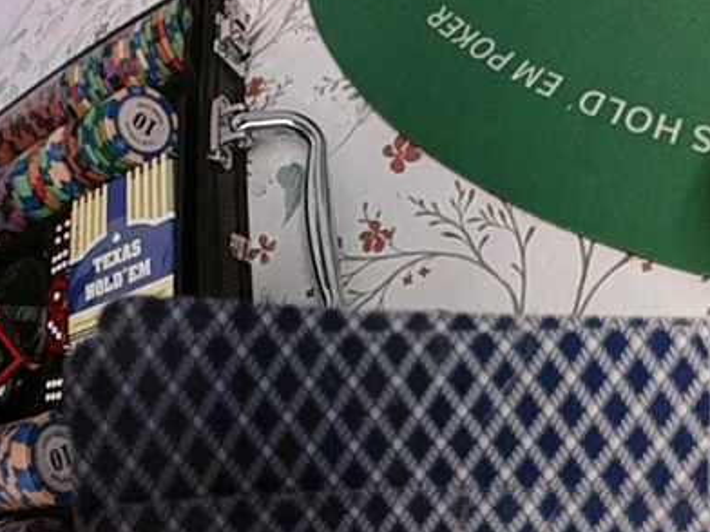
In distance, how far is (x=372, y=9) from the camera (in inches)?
10.54

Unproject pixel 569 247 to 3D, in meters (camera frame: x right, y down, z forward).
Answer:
(0.070, -0.007, 0.194)

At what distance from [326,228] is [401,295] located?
0.131 ft

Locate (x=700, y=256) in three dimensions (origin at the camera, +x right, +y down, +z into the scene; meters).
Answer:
(0.108, -0.004, 0.173)

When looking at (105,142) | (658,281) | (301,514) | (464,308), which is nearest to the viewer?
(301,514)

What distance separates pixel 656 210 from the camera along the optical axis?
0.183 metres

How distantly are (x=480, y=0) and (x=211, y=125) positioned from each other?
12.4 cm

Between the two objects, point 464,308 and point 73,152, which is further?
point 73,152

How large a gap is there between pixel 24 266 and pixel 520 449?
1.063 ft

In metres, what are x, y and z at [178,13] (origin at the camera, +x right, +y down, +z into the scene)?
(-0.083, -0.117, 0.265)

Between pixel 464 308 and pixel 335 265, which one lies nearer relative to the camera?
pixel 464 308

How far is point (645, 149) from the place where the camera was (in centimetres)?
19.1

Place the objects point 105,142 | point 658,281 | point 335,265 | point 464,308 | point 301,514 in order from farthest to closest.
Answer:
1. point 105,142
2. point 335,265
3. point 464,308
4. point 658,281
5. point 301,514

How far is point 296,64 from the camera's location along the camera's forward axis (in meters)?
0.279

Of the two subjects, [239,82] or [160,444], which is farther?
[239,82]

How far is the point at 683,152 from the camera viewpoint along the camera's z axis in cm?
18.5

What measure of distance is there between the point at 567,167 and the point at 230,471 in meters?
0.182

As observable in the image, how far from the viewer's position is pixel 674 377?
0.159ft

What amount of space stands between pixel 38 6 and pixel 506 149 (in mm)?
443

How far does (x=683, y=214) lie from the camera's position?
17.9 cm

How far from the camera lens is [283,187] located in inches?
10.07

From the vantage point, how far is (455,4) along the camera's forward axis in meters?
0.248

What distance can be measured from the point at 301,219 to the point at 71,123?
12.8 cm
